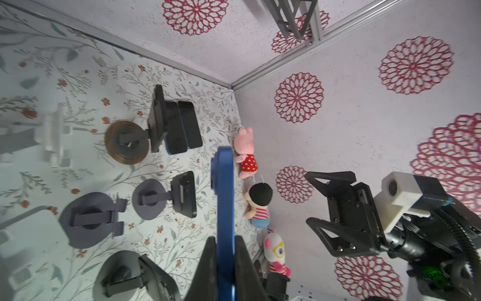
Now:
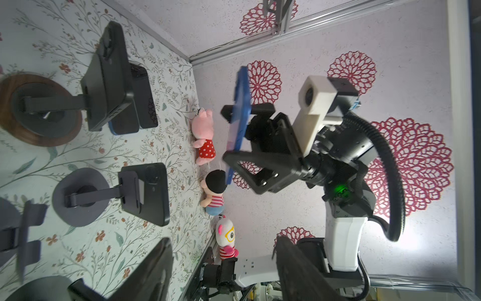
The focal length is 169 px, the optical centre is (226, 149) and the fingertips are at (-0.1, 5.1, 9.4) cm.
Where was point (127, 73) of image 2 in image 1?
[164, 114]
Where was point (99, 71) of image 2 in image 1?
[153, 114]
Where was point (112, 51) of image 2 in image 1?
[157, 102]
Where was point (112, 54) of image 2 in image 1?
[157, 104]
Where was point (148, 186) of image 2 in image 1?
[184, 189]
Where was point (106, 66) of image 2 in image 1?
[156, 111]
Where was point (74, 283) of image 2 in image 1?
[141, 256]
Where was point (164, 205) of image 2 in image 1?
[192, 202]
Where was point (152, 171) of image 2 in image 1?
[185, 177]
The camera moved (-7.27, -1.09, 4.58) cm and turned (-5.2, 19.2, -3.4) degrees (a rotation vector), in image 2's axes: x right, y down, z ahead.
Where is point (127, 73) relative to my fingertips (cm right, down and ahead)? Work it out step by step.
Match in image 1: (164, 114)
Lens distortion: small
Corrected for the turn = (164, 114) rotated by (5.2, -19.2, 3.4) degrees = (88, 82)
Shift in x = 88 - 127 = -39 px
Pixels from centre = 88 - 226 = -138 px
Depth = (focal length * move right - pixels from centre * move ahead) / shift = (169 * (-7.27) - (-138) * 4.58) / (-39) = (-1228.63 - (-632.04)) / (-39) = -596.59 / (-39) = 15.3 cm
Right of the camera ~ -9.0 cm
Down from the camera ~ -6.4 cm
Offset = (right, down, depth) - fingertips = (-9.0, -6.4, 15.3) - (-0.1, 5.1, 9.4) = (-8.9, -11.5, 5.9) cm
Would closing now pinch that exact spot? no
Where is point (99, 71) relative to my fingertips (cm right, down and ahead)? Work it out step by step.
Match in image 1: (153, 114)
Lens distortion: small
Corrected for the turn = (153, 114) rotated by (5.2, -19.2, 3.4) degrees = (71, 79)
Shift in x = 71 - 99 = -28 px
Pixels from centre = 71 - 226 = -155 px
Depth = (focal length * move right - pixels from centre * move ahead) / shift = (169 * (-7.27) - (-155) * 4.58) / (-28) = (-1228.63 - (-709.9)) / (-28) = -518.73 / (-28) = 18.5 cm
Right of the camera ~ -13.9 cm
Down from the camera ~ -8.1 cm
Offset = (right, down, depth) - fingertips = (-13.9, -8.1, 18.5) - (-0.1, 5.1, 9.4) = (-13.8, -13.2, 9.1) cm
Would closing now pinch that exact spot? no
